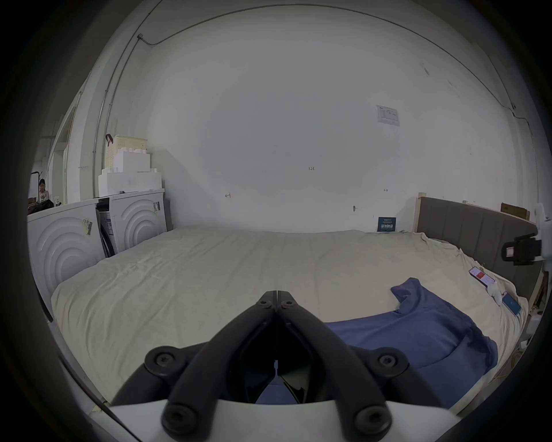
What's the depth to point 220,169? Depth: 47.7 in.
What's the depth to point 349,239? Depth: 37.7 in.
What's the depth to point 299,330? Depth: 2.6 in.
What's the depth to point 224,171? Depth: 47.7 in.
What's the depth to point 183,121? Depth: 45.5 in.
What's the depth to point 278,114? Depth: 42.0 in.
